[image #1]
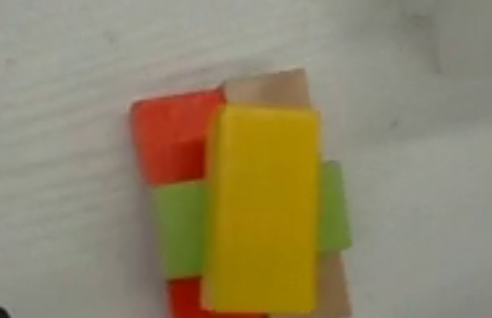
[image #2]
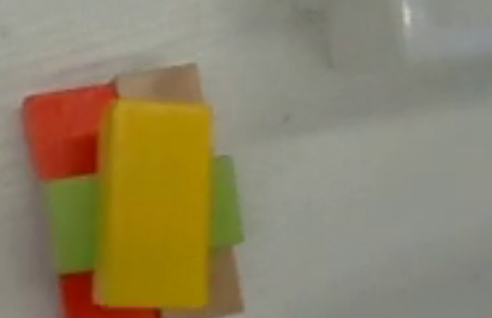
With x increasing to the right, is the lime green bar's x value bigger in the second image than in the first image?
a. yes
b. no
b
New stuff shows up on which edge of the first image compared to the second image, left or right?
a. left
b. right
a
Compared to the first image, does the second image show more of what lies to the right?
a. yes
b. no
a
